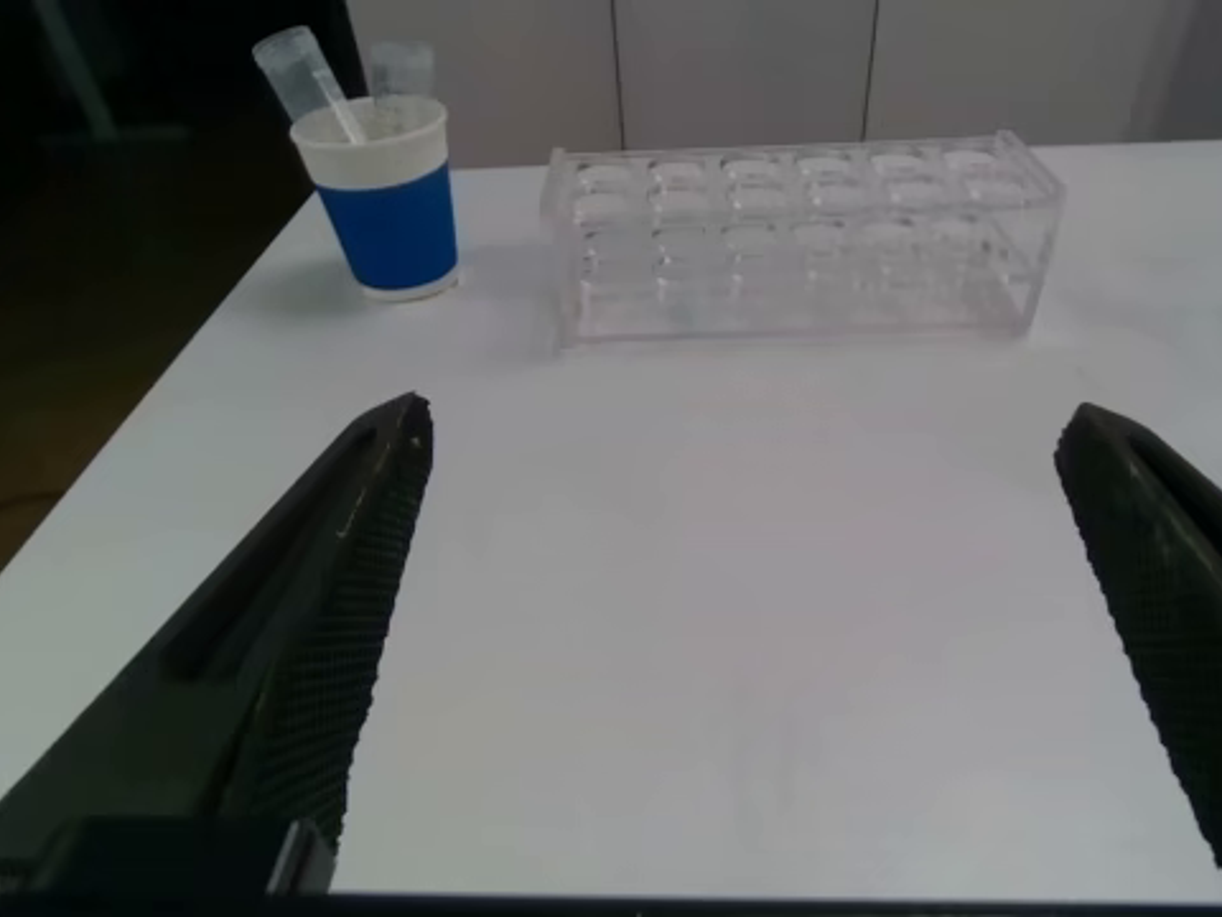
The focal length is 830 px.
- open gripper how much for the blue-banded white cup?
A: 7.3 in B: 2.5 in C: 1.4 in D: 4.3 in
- B
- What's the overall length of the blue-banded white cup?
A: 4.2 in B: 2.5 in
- A
